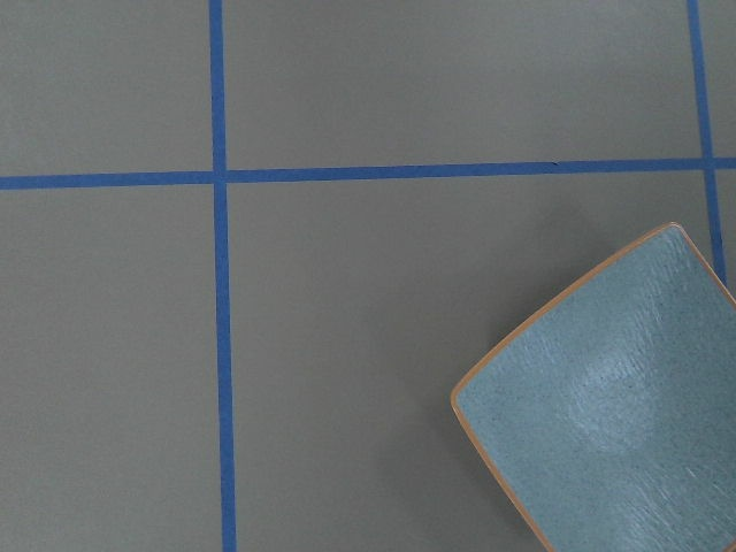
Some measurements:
[INFO] the point at 115,337 observed depth: 16 inches
[INFO] camera range to the point at 723,155: 18 inches
[INFO] the point at 52,400 depth: 15 inches
[INFO] est. distance the point at 52,400 to the point at 407,441: 10 inches
[INFO] the point at 595,454 vs the point at 554,217 closest: the point at 595,454
[INFO] camera depth of the point at 407,441: 16 inches
[INFO] the point at 677,468 camera depth: 15 inches
[INFO] the point at 723,155 / the point at 554,217 distance: 6 inches
